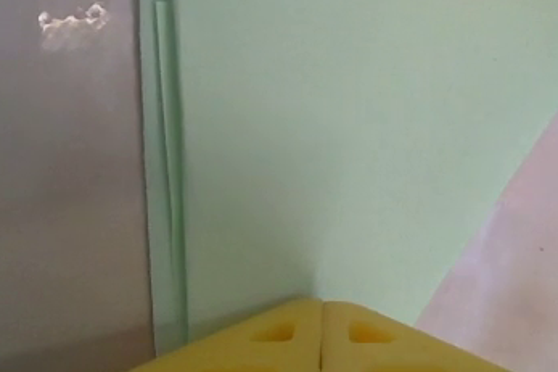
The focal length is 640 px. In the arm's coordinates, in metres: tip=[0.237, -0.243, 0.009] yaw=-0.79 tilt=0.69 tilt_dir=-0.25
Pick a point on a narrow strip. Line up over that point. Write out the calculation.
Narrow strip: at (153, 131)
Spot straight below the gripper: (314, 330)
Error right in the picture ≈ -0.023 m
Error up in the picture ≈ 0.032 m
Picture right, in the arm's axes = (cos(yaw), sin(yaw)) = (cos(-0.79), sin(-0.79)) = (0.704, -0.710)
Picture up, in the arm's axes = (-sin(yaw), cos(yaw)) = (0.710, 0.704)
Move = error right × picture right + error up × picture up = -0.023 × (0.704, -0.710) + 0.032 × (0.710, 0.704) = (0.007, 0.039) m
New position = tip + move = (0.237, -0.243) + (0.007, 0.039) = (0.244, -0.204) m
Distance to move = √(0.007² + 0.039²) = 0.040 m
Lined up already (within 0.02 m)? 0.040 ≥ 0.02, so no
